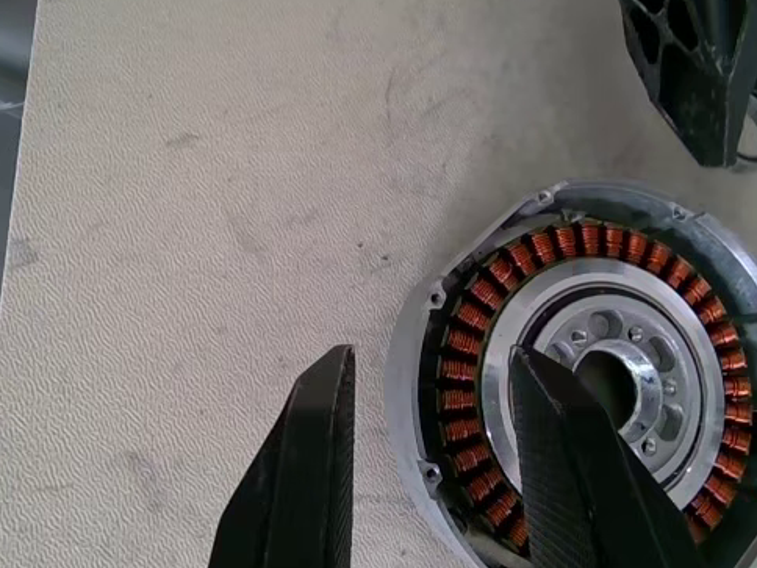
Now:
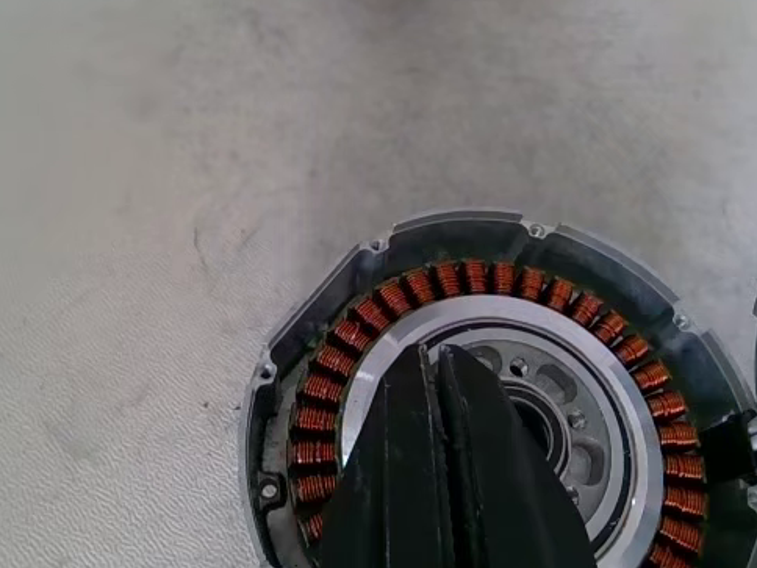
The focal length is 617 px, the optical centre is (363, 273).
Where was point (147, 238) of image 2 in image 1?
[346, 74]
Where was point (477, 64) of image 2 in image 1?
hidden
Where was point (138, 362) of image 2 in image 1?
[313, 187]
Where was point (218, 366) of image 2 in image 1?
[378, 216]
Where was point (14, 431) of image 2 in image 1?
[201, 209]
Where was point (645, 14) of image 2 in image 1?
out of view
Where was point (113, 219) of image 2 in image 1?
[320, 44]
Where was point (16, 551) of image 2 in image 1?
[186, 308]
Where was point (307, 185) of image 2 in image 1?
[498, 76]
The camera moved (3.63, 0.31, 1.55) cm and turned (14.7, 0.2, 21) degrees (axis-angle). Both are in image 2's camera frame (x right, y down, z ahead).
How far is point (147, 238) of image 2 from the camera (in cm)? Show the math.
Match in image 1: (346, 74)
Lens distortion: small
With the camera's turn undone = (346, 74) rotated by (-14.7, -0.2, -21) degrees = (306, 254)
Parallax in x = 306 − 147 = 159 px
Pixels from centre = 306 − 363 = -57 px
Depth = (focal length × move right − pixels from centre × move ahead) ÷ parallax = (617 × 3.63 − (-57) × 1.55) ÷ 159 = (2239.71 − (-88.35)) ÷ 159 = 2328.06 ÷ 159 = 14.6 cm
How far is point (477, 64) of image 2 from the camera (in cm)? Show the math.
Match in image 1: hidden, so can't triangulate
Depth by eye ≈ 18.7 cm
